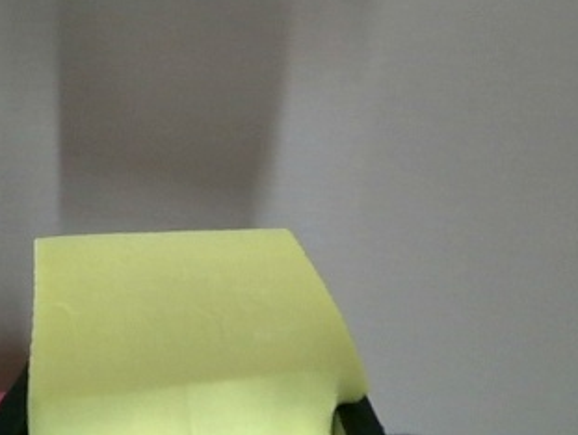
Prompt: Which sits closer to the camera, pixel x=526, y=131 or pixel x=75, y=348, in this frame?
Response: Pixel x=75, y=348 is closest.

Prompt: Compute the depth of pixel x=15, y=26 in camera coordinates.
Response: Looks like 20.9 cm.

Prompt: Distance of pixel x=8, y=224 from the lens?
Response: 23.4 cm, roughly.

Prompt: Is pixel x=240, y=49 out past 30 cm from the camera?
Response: no

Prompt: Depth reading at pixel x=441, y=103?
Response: It's about 23.5 cm away.

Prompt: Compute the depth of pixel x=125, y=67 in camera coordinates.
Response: Depth: 21.8 cm.

